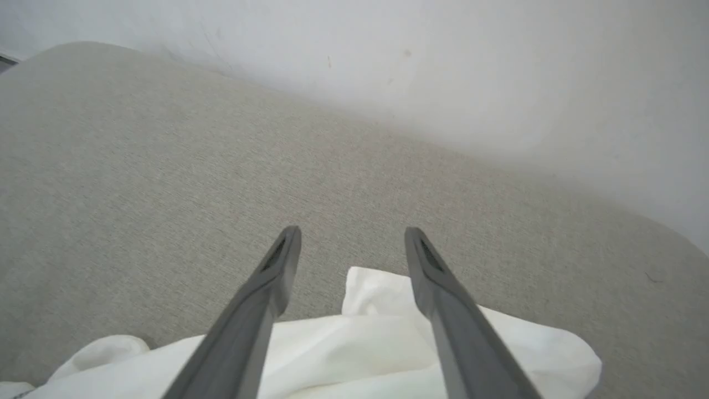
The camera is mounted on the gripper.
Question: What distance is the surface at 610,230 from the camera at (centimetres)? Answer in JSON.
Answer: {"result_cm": 28.6}

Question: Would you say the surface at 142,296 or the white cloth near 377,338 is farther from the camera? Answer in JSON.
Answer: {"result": "surface at 142,296"}

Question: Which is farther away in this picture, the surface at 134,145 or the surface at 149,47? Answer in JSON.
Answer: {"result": "surface at 149,47"}

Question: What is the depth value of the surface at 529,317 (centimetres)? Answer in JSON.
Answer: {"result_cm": 22.3}

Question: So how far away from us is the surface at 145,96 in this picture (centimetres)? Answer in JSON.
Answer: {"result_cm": 36.1}

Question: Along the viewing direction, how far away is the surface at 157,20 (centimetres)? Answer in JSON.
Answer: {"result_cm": 53.4}

